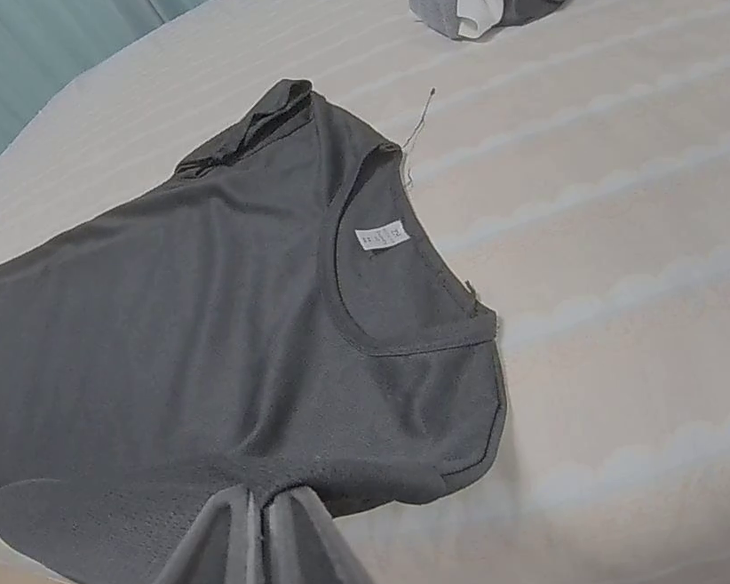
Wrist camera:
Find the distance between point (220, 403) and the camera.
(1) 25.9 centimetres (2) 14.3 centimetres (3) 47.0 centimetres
(1) 25.9 centimetres
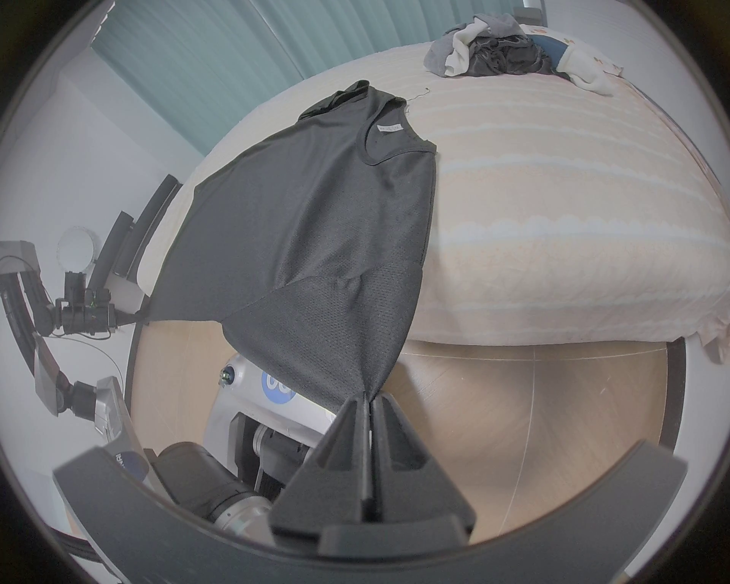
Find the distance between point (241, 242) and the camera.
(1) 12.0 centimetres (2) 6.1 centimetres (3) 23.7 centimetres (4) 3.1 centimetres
(3) 23.7 centimetres
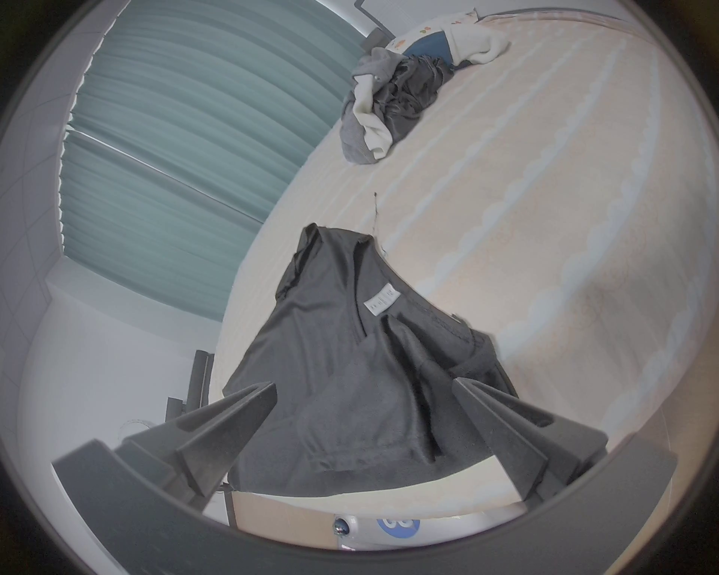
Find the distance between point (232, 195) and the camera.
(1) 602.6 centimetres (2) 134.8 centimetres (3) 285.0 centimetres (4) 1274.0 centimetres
(2) 134.8 centimetres
